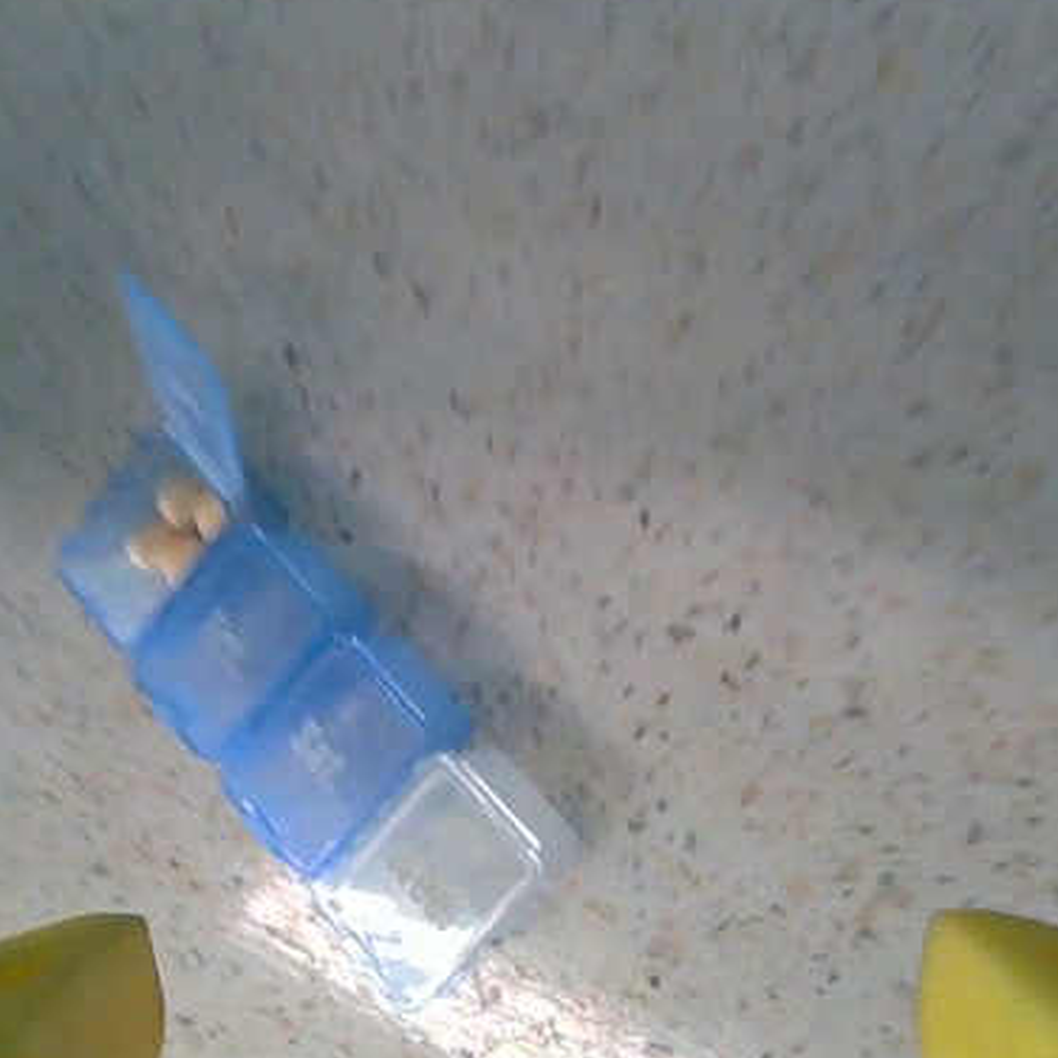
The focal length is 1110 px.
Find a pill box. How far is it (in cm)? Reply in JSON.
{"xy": [468, 850], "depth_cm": 18.5}
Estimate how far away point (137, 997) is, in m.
0.09
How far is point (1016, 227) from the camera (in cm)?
17.5
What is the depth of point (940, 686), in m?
0.18
